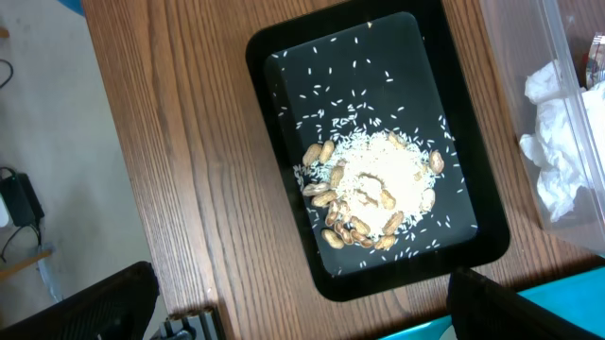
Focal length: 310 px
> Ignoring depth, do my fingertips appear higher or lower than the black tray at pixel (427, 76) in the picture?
Lower.
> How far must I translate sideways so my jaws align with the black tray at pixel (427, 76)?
Right by 12.8 cm.
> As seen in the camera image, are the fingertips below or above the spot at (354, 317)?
Above.
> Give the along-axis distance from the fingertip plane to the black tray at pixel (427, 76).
25.5 cm.
